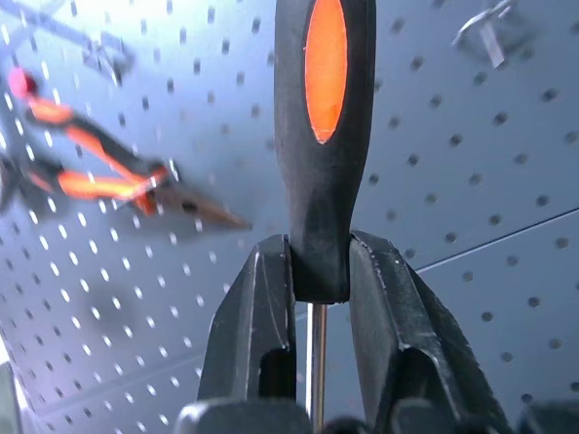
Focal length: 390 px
the spot at (169, 29)–the screwdriver located at (325, 94) distance = 22.4cm
straight-line distance the spot at (563, 151) to the spot at (235, 116) = 18.9cm
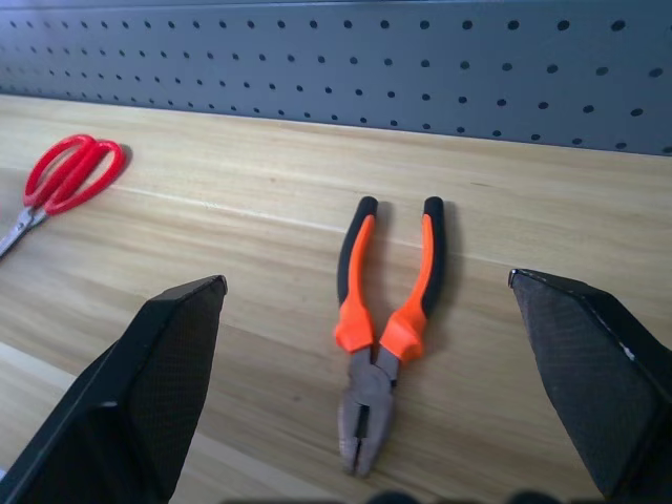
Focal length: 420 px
the pliers located at (403, 335)–the spot at (238, 138) distance = 22.4cm
straight-line distance the spot at (171, 246) to the spot at (303, 131) = 13.5cm
